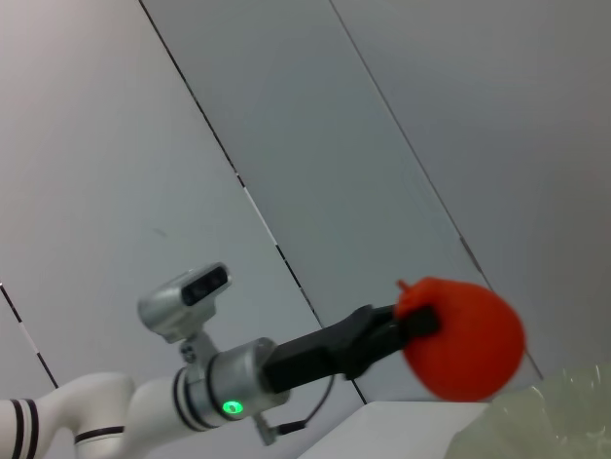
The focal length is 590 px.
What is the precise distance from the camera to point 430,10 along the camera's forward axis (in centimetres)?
55.5

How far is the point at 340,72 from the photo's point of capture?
2.300 ft

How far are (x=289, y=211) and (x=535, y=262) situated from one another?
40.8 cm

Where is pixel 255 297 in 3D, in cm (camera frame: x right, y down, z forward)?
(-8.2, 11.2, 96.5)

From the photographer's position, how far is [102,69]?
3.047ft

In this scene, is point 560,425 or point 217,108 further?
point 217,108

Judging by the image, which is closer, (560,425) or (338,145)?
(560,425)

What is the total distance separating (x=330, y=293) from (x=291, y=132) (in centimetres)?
27.0

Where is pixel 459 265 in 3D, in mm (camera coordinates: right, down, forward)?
(183, 43, 700)

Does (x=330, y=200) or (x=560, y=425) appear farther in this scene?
(x=330, y=200)

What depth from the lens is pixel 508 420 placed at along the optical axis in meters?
0.574

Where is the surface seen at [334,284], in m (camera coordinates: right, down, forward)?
(0.045, 0.085, 0.916)

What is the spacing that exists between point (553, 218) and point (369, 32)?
0.884 feet

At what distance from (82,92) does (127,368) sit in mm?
424

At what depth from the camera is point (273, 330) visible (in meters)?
0.967

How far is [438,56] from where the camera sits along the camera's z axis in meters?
0.576

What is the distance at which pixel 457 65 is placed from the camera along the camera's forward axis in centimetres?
56.4

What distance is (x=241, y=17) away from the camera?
0.792m

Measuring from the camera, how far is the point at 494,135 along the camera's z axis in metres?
0.573

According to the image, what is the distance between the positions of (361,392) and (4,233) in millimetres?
614

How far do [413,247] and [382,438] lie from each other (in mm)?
283
